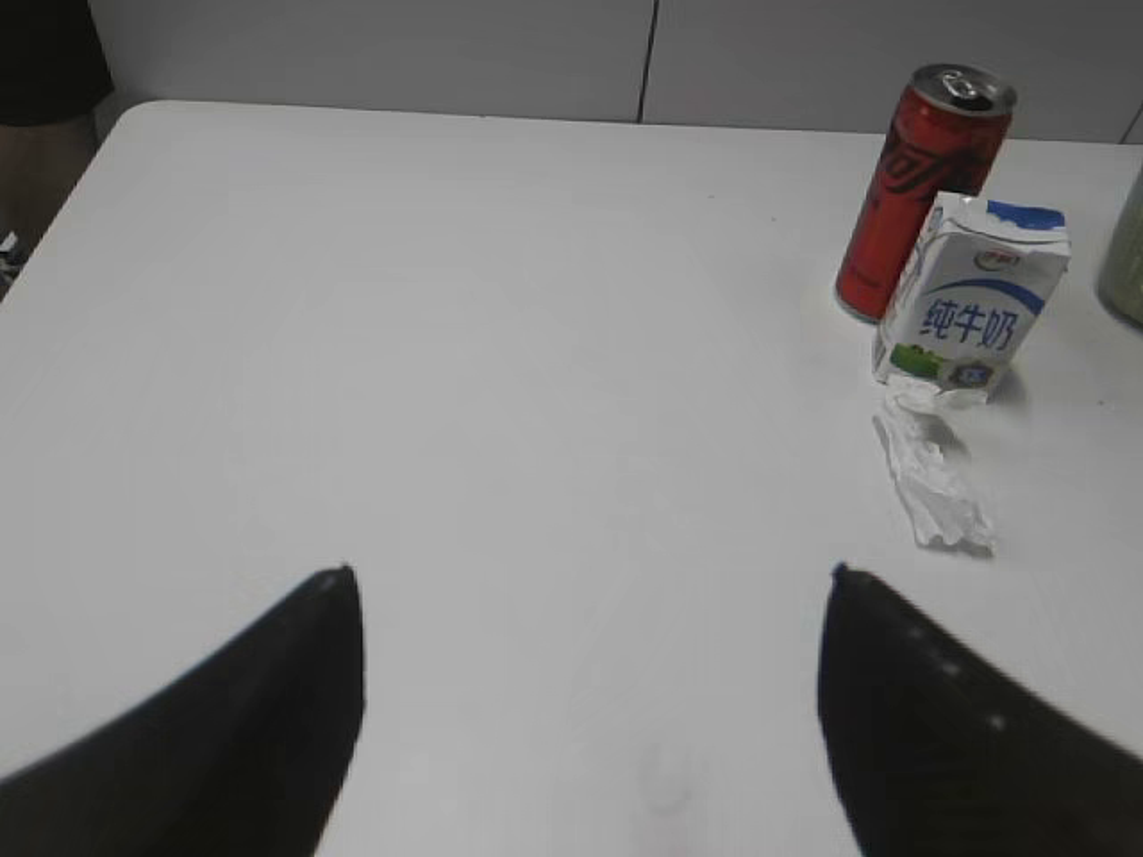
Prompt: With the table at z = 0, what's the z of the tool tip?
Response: The tips are 8.9 inches up.

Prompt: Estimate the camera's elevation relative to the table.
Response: The camera is at 13.1 inches.

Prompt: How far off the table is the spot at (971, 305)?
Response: Its height is 2.4 inches.

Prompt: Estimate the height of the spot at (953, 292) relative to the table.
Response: It's 2.6 inches up.

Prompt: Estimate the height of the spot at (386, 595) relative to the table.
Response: Its height is 0.0 inches.

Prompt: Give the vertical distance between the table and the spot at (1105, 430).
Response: Its height is 0.0 inches.

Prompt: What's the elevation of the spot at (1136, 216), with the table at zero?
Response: Its height is 1.9 inches.

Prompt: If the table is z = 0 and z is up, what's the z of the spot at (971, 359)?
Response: Its height is 1.2 inches.

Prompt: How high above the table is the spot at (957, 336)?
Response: Its height is 1.6 inches.

